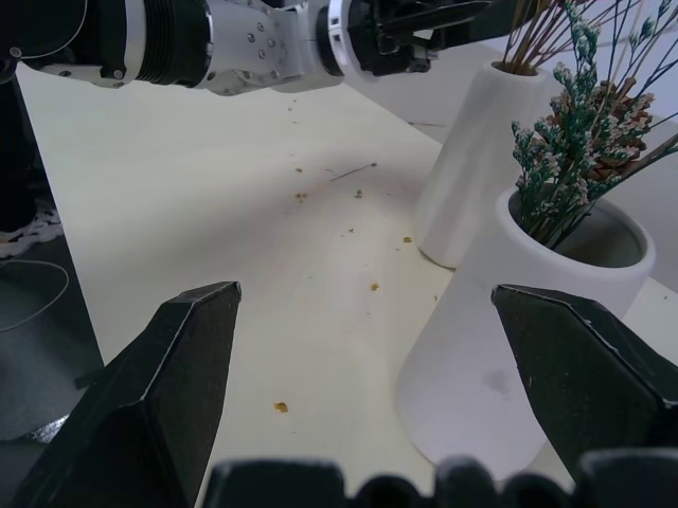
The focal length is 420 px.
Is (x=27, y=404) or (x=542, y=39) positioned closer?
(x=542, y=39)

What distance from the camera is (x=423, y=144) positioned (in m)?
0.49

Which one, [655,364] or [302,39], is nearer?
[655,364]

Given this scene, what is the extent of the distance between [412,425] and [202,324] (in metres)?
0.18

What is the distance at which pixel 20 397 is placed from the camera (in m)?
0.90

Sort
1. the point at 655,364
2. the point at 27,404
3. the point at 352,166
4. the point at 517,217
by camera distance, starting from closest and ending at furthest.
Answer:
1. the point at 655,364
2. the point at 517,217
3. the point at 352,166
4. the point at 27,404

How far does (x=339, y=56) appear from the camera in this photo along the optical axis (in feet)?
0.91

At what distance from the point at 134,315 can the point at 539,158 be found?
0.25 m

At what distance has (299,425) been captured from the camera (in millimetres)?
224

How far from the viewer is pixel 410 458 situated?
8.55 inches

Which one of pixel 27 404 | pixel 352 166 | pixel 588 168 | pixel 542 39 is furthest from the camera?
pixel 27 404

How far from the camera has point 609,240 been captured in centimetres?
16.4

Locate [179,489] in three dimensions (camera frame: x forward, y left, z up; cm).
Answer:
(6.4, 2.4, -3.7)

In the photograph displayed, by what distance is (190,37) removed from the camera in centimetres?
23.0

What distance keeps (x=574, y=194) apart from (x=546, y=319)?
8.7cm

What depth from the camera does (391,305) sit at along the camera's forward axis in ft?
0.98

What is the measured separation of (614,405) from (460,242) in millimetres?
255

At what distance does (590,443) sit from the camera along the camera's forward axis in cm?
7.1

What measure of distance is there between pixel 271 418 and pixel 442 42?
248 millimetres

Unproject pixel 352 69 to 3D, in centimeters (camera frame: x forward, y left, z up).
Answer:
(27.9, -1.2, 12.3)

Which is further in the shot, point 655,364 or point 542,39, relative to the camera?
point 542,39

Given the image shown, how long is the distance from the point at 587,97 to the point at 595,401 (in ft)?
0.38

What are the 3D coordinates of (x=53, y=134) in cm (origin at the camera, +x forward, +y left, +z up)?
(42.6, 29.0, 12.2)
